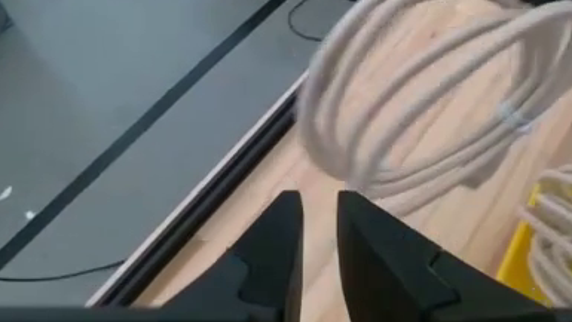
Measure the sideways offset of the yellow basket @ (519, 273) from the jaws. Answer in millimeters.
right 166 millimeters
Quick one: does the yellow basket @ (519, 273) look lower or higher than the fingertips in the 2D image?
lower
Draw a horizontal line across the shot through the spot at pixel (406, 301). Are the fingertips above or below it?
above
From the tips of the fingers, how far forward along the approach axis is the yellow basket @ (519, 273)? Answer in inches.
7.7 inches
